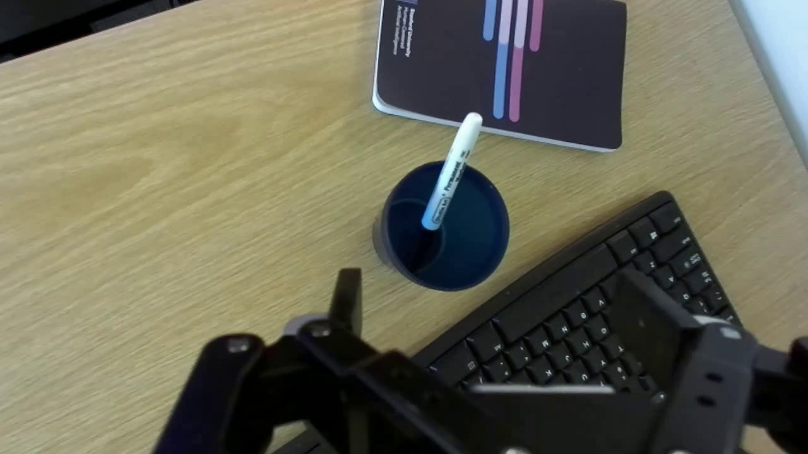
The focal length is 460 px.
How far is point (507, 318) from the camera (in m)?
0.333
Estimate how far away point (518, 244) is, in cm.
36.9
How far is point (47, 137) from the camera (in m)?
0.290
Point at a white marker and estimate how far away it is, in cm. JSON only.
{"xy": [453, 171], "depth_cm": 25.2}
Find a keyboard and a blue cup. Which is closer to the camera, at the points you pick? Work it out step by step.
Keyboard: pixel (565, 333), depth ≈ 34.4 cm
Blue cup: pixel (490, 239), depth ≈ 27.3 cm
Compare the depths: 27.3 < 34.4
Closer: blue cup
